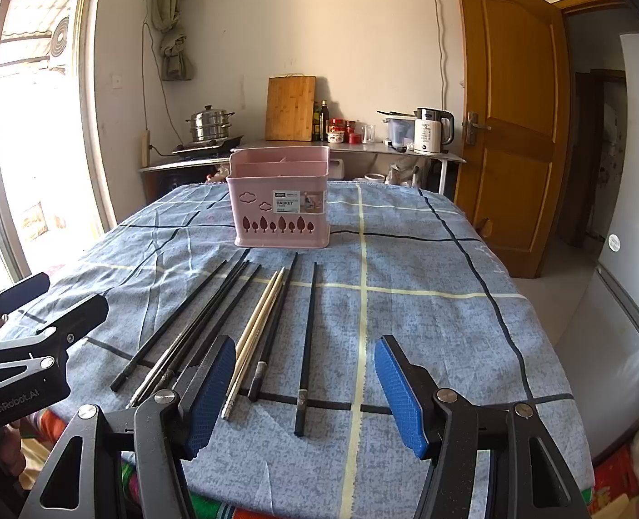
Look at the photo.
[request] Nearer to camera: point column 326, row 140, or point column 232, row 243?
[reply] Point column 232, row 243, I think.
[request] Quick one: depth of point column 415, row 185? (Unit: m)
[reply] Approximately 1.61 meters.
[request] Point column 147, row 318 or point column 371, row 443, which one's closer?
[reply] Point column 371, row 443, it seems.
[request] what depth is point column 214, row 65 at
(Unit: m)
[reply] 1.50 meters, roughly.
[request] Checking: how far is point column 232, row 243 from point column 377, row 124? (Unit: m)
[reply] Approximately 1.53 meters.
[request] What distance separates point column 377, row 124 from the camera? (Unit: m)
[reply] Somewhere near 1.61 meters.
